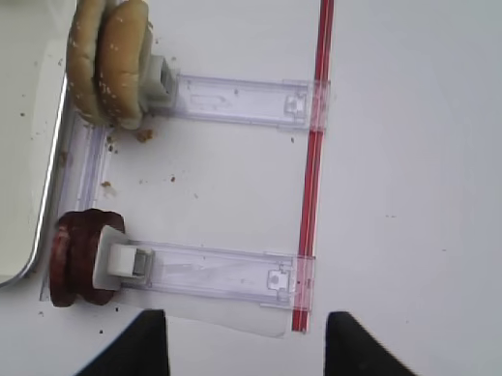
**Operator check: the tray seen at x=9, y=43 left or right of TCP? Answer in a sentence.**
Aligning the TCP with the tray seen at x=9, y=43 requires a shift to the left.

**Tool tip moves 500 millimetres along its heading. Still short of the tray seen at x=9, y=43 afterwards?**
no

